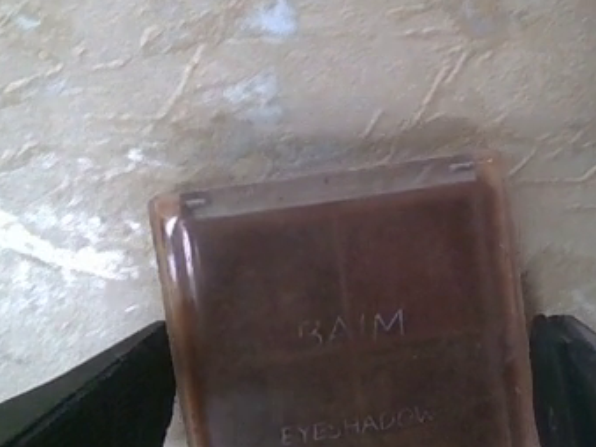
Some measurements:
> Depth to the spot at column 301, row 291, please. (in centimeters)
13.2 centimeters
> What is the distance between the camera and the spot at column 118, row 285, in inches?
6.2 inches
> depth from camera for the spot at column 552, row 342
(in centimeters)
12.5 centimeters
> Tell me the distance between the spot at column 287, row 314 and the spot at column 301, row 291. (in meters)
0.005 meters
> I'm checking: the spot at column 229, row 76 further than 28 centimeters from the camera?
No
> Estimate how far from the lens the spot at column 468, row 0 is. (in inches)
5.8 inches
